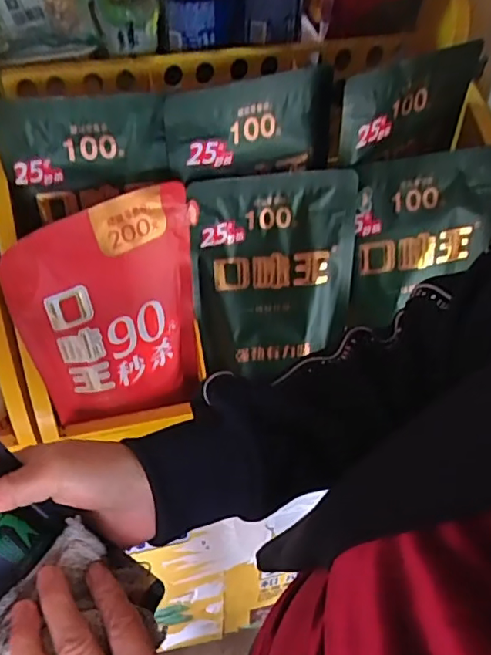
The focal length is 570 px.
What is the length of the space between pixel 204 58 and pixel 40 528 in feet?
1.729

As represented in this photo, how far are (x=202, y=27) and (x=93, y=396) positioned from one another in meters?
0.436

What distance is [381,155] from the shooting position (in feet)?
1.991

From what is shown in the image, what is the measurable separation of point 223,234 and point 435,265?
0.716 ft

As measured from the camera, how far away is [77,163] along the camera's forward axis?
52.4cm

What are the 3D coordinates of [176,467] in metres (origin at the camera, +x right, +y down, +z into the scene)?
(-0.042, 0.083, 0.324)

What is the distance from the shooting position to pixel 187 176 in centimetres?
54.5

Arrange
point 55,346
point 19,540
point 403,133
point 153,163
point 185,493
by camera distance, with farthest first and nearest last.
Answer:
point 403,133 → point 153,163 → point 55,346 → point 185,493 → point 19,540

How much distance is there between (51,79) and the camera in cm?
61.8

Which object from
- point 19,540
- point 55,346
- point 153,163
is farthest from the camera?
point 153,163

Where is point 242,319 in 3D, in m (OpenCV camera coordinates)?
(-0.006, -0.002, 0.583)

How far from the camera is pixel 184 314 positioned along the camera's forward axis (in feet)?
1.874

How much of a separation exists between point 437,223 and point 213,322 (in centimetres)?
23.4

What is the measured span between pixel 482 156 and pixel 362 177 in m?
0.114

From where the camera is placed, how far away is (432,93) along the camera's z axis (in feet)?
2.037

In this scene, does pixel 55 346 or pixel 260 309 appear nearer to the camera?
pixel 55 346

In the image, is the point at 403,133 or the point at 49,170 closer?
the point at 49,170

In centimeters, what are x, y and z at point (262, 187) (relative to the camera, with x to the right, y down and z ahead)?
(1.1, -11.7, 55.7)

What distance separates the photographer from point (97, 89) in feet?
2.129

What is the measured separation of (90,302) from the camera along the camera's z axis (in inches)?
19.12

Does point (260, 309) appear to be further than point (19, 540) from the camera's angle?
Yes

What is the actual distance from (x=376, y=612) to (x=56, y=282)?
35.4 centimetres

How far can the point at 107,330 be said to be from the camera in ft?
1.660
